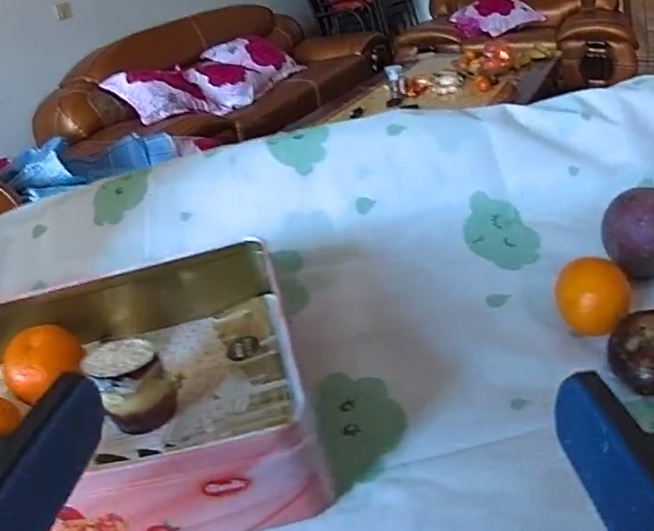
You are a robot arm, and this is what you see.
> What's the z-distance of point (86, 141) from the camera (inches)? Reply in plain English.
The camera is separated from point (86, 141) by 87.9 inches.
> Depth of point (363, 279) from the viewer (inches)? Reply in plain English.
The depth at point (363, 279) is 12.6 inches.
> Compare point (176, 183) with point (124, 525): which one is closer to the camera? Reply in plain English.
Point (176, 183) and point (124, 525) differ in depth, and the closer of them is point (124, 525).
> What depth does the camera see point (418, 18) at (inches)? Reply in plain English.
Point (418, 18) lies at roughly 161.5 inches from the camera.
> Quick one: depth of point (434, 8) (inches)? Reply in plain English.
From where the picture was taken, point (434, 8) is about 141.6 inches away.
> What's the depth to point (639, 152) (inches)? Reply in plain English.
From where the picture was taken, point (639, 152) is about 13.1 inches away.
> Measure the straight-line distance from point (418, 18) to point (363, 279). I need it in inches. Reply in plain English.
Going straight from point (418, 18) to point (363, 279) covers 171.0 inches.
